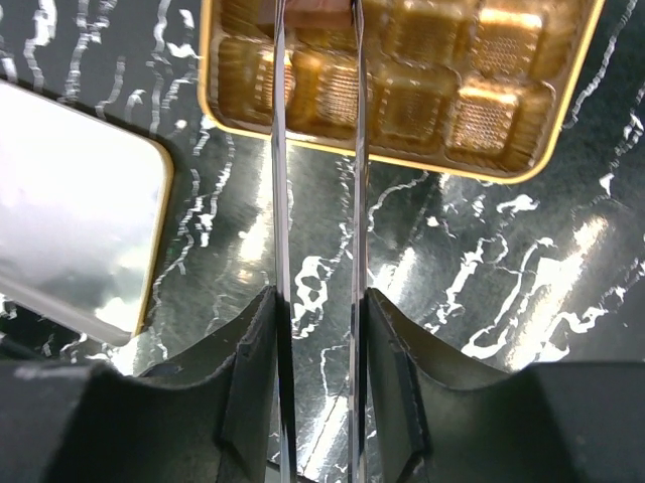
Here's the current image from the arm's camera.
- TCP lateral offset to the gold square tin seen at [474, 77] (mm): 86 right
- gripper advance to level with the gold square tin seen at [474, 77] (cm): 13.5
